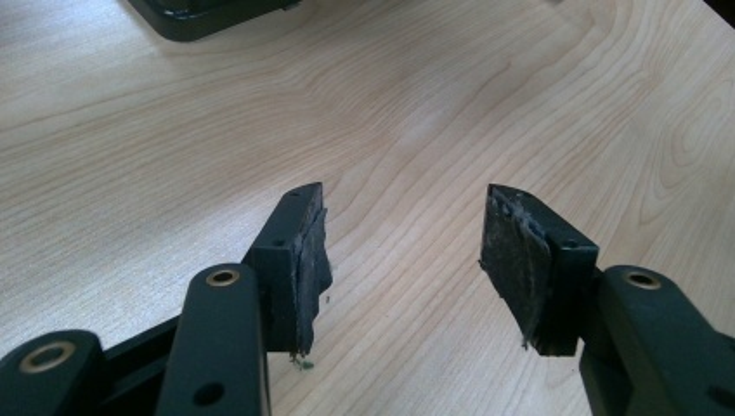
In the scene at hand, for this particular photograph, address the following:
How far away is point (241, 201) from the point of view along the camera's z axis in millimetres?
152

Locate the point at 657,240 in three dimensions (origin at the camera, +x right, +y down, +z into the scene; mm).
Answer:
(175, 20, 223)

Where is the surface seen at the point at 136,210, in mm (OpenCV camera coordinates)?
(-85, 1, 138)

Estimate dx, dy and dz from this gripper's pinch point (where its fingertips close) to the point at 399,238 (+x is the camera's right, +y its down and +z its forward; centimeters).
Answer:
(0.4, 0.7, 5.6)

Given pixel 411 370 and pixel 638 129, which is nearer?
pixel 411 370

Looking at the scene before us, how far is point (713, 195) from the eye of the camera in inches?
10.32

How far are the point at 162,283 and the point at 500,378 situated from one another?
13.8 centimetres

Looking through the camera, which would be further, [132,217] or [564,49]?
[564,49]

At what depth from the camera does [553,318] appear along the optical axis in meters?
0.077

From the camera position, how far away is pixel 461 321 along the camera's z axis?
16.1cm

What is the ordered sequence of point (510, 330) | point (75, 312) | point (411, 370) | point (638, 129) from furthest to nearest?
point (638, 129), point (510, 330), point (411, 370), point (75, 312)

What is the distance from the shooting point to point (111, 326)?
0.121 m

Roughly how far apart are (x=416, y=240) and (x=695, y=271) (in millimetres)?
184

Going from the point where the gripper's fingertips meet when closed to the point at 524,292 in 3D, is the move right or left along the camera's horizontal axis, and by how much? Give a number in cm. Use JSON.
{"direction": "right", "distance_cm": 2.5}

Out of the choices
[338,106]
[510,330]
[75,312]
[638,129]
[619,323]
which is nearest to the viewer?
[619,323]

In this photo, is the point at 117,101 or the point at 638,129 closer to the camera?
the point at 117,101

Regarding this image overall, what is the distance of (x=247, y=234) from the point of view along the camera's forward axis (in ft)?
0.485

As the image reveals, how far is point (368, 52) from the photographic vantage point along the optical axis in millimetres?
210

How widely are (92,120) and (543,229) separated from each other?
0.165m

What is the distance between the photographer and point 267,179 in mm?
160

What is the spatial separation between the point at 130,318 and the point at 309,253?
3.10 inches

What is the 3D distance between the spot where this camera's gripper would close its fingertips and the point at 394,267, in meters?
0.053

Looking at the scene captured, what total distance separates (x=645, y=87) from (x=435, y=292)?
0.873ft

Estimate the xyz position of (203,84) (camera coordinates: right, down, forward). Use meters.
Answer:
(-0.073, -0.056, 0.169)

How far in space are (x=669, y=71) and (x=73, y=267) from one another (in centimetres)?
42.9

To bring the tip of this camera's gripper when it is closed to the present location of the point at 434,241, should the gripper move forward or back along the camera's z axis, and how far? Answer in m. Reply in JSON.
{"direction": "forward", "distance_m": 0.061}

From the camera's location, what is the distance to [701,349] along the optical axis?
53 millimetres
